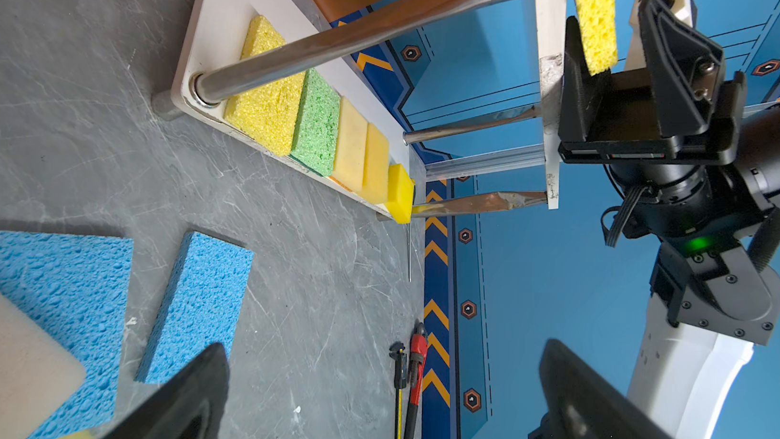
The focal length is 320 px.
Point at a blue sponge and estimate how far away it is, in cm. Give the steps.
Pixel: (201, 304)
Endpoints: (161, 304), (234, 329)
Size in pixels = sqrt((234 - 161)**2 + (329 - 304)**2) = 77 px
True size ~ 7.7 cm
Distance from the camera = focal length * true size / size in pixels = 320 * 7.7 / 77 = 32.0 cm
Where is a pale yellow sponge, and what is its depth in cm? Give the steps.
Pixel: (373, 192)
Endpoints: (371, 203), (381, 133)
Size in pixels = sqrt((381 - 371)**2 + (203 - 133)**2) = 71 px
True size ~ 11.5 cm
Distance from the camera = focal length * true size / size in pixels = 320 * 11.5 / 71 = 51.8 cm
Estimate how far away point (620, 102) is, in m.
0.247
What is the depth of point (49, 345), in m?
0.188
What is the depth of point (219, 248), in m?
0.335
